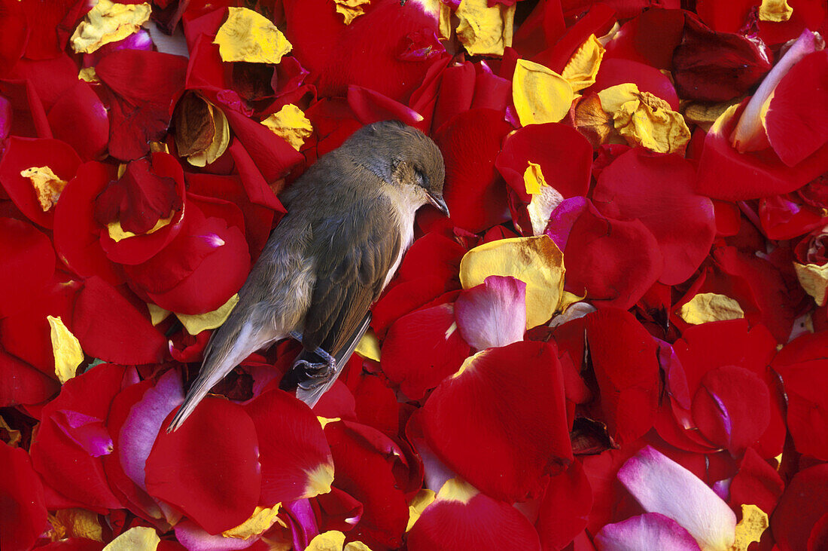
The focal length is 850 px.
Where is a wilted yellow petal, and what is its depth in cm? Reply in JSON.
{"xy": [523, 267], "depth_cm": 28.9}
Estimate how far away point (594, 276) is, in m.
0.294
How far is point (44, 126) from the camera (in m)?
0.274
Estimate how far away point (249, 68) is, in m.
0.299
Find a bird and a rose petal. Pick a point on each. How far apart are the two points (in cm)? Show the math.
Bird: at (329, 257), depth ≈ 28.7 cm
Rose petal: at (498, 434), depth ≈ 28.2 cm
Difference across the image ≈ 8.2 cm
Depth difference = 28.7 - 28.2 = 0.5 cm
Distance = sqrt(difference across the image^2 + depth difference^2) = sqrt(8.2^2 + 0.5^2) = 8.2 cm
